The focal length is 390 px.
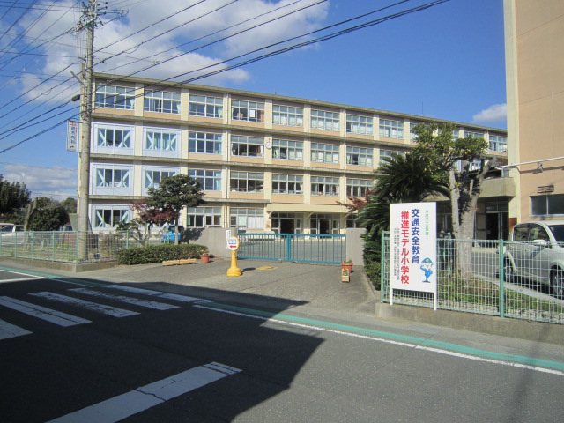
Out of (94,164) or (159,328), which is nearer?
(159,328)

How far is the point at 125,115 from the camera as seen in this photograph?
3681 centimetres

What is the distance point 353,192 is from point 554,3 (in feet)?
97.4

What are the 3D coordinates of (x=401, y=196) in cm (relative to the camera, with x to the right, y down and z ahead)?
(322, -42, 1064)

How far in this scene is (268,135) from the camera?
4219 centimetres

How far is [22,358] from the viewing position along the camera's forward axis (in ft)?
17.6

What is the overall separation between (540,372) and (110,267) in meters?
16.7

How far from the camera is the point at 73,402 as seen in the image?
404 cm

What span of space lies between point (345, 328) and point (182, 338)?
290cm

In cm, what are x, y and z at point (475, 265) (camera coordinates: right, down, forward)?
(346, 97, 706)

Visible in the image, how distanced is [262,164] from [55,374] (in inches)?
1471

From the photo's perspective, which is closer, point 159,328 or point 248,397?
point 248,397

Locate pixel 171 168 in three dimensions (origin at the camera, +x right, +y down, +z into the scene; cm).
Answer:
(-1080, -417, 3850)

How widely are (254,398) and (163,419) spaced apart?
3.07 ft

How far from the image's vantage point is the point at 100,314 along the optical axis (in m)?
8.17

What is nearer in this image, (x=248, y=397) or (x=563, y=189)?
(x=248, y=397)

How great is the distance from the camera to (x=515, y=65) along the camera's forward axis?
787 inches

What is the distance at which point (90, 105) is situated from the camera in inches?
709

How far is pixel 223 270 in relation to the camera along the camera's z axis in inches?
599

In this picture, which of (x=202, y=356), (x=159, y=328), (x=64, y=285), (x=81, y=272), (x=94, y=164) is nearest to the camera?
(x=202, y=356)

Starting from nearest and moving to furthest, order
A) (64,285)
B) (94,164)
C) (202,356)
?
(202,356) < (64,285) < (94,164)

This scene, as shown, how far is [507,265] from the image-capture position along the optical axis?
6852mm

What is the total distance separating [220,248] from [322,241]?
628 centimetres
